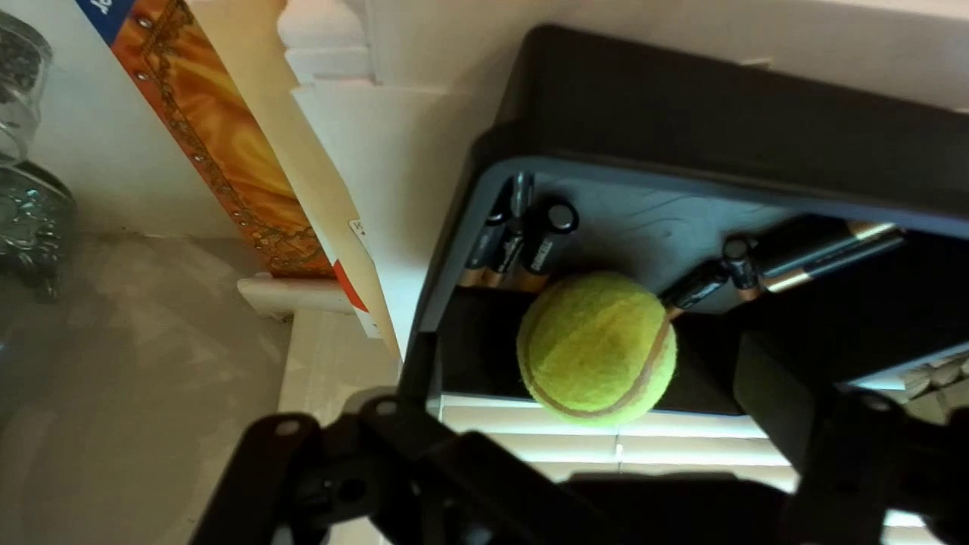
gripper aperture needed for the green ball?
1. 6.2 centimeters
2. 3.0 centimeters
1
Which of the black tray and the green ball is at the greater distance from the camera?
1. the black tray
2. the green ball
2
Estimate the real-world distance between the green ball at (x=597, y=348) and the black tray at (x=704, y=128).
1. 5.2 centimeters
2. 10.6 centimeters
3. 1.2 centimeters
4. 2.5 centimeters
2
